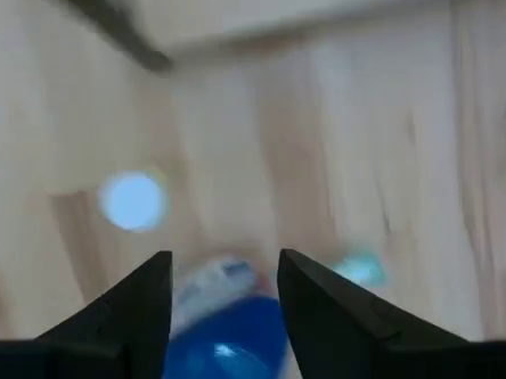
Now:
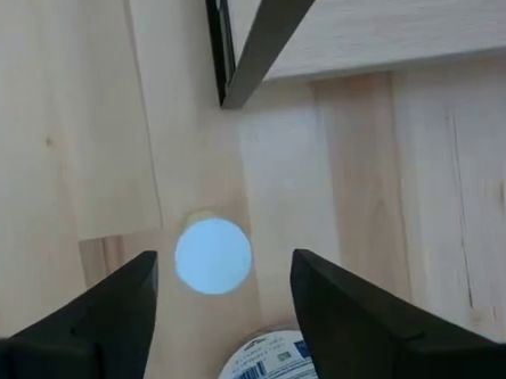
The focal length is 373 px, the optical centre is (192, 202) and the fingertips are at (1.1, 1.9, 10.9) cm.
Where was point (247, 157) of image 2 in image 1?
[182, 117]
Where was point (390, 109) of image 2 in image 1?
[305, 61]
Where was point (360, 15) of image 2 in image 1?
out of view
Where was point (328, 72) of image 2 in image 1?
[239, 31]
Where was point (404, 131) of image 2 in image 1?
[318, 80]
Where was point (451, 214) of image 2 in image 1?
[366, 149]
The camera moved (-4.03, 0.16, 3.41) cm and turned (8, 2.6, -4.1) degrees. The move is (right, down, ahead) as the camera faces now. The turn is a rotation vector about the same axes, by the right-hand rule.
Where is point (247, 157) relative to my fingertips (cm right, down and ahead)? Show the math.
Same point in image 1: (182, 117)
Lens distortion: small
Corrected for the turn = (182, 117) rotated by (-8, -2.6, 4.1) degrees = (170, 169)
Shift in x = 170 - 247 = -77 px
Pixels from centre = 170 - 192 = -22 px
Depth = (focal length · move right - pixels from centre · move ahead) / shift = (373 · (-4.03) - (-22) · 3.41) / (-77) = (-1503.19 - (-75.02)) / (-77) = -1428.17 / (-77) = 18.5 cm
Right of the camera = (x - centre x) · depth / focal length = (247 - 192) · 18.5 / 373 = 2.7 cm
Down from the camera = (y - centre y) · depth / focal length = (157 - 202) · 18.5 / 373 = -2.2 cm
From the fingertips = (right, down, depth) - fingertips = (2.7, -2.2, 18.5) - (1.1, 1.9, 10.9) = (1.6, -4.1, 7.6) cm
Between the fingers? no
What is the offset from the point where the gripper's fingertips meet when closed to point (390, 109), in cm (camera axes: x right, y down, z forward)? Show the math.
Same point in image 1: (305, 61)
Lens distortion: small
Corrected for the turn = (305, 61) rotated by (-8, -2.6, 4.1) degrees = (290, 127)
Shift in x = 290 - 390 = -100 px
Pixels from centre = 290 - 192 = 98 px
Depth = (focal length · move right - pixels from centre · move ahead) / shift = (373 · (-4.03) - 98 · 3.41) / (-100) = (-1503.19 - 334.18) / (-100) = -1837.37 / (-100) = 18.4 cm
Right of the camera = (x - centre x) · depth / focal length = (390 - 192) · 18.4 / 373 = 9.8 cm
Down from the camera = (y - centre y) · depth / focal length = (109 - 202) · 18.4 / 373 = -4.6 cm
From the fingertips = (right, down, depth) - fingertips = (9.8, -4.6, 18.4) - (1.1, 1.9, 10.9) = (8.7, -6.5, 7.5) cm
Between the fingers? no
